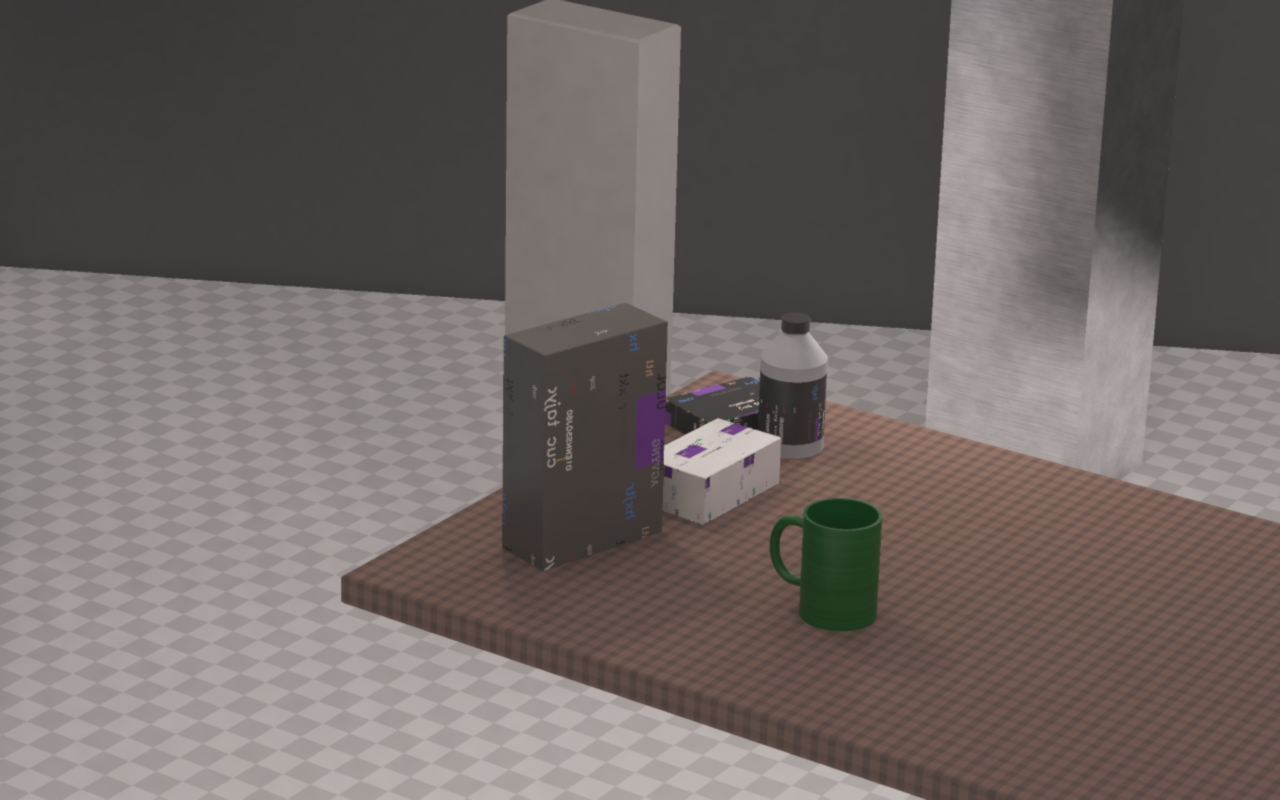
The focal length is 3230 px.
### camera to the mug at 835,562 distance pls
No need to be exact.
3.0 m

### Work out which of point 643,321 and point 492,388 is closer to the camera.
point 643,321

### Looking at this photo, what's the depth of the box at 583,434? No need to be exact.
3.1 m

